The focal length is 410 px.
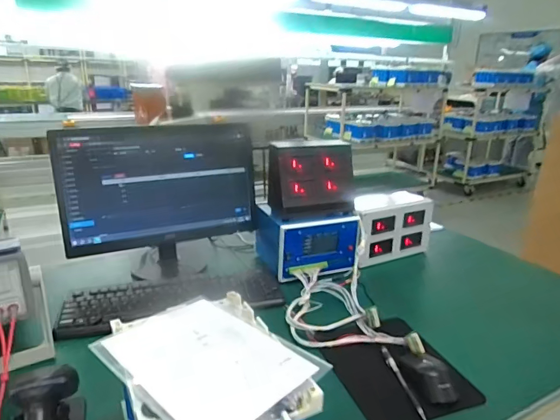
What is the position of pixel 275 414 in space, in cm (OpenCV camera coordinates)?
(-0.5, 20.3, 40.9)

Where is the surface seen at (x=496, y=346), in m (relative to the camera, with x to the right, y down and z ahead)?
(0.585, 0.369, 1.115)

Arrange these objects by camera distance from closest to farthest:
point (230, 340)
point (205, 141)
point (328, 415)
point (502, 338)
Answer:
1. point (230, 340)
2. point (328, 415)
3. point (205, 141)
4. point (502, 338)

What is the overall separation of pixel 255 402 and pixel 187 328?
14.1 cm

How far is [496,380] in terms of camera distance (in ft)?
3.733

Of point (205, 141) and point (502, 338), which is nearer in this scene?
point (205, 141)

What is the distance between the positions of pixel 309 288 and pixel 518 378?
64.7 cm

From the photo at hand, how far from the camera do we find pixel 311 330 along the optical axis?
0.782 metres

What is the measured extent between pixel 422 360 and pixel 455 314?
60.0 centimetres

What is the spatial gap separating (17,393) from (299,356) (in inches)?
12.98

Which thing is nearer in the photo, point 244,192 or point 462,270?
point 244,192

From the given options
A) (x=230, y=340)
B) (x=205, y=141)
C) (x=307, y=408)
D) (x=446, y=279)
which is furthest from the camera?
(x=446, y=279)

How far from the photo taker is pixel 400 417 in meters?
0.595

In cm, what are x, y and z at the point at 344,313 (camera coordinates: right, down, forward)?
(13.5, 21.5, 85.9)

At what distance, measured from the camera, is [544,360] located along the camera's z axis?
40.33 inches

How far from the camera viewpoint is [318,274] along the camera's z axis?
0.956 m

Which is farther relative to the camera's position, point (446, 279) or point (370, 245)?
point (446, 279)

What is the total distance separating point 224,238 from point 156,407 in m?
0.780

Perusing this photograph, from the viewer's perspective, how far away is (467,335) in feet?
3.872

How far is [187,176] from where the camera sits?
0.957 meters

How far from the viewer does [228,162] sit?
3.272 ft

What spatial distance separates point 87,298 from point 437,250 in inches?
38.87

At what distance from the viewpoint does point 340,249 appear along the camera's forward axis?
0.975 meters
